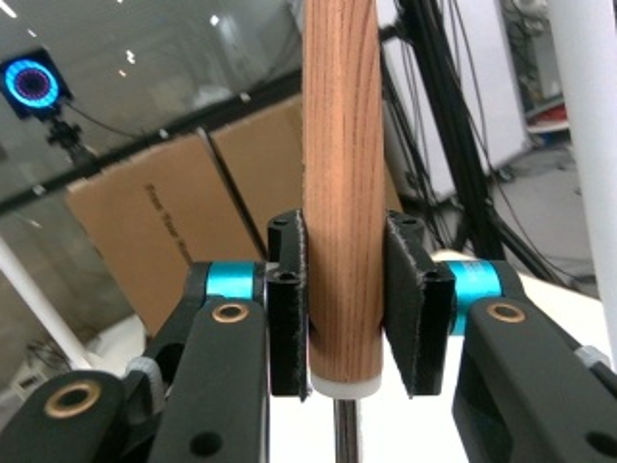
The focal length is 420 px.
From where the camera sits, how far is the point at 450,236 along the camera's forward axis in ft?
6.66

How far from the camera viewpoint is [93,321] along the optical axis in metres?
2.65

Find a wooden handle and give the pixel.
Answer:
[344,172]

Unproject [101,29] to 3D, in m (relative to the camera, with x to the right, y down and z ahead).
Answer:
(-1.209, -1.176, 2.397)

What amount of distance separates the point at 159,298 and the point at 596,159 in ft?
6.46

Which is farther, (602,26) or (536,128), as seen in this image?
(536,128)

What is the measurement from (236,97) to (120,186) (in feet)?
2.87

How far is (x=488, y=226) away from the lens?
57.83 inches

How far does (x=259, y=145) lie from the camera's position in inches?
77.00

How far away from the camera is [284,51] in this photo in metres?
2.80

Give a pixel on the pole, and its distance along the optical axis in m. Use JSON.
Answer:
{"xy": [604, 172], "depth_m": 0.168}

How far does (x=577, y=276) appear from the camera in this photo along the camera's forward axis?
1.52m

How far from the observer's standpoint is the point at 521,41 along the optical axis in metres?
2.64

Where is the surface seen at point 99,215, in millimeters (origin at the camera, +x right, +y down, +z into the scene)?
(-897, -70, 1771)

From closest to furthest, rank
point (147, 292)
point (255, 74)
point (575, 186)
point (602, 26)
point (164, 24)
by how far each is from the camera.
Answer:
point (602, 26)
point (147, 292)
point (575, 186)
point (164, 24)
point (255, 74)

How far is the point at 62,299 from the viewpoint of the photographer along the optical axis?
8.407 ft

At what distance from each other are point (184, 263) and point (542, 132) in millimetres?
2240

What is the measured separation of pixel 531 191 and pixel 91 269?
2.59 metres

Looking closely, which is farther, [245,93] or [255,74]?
[255,74]
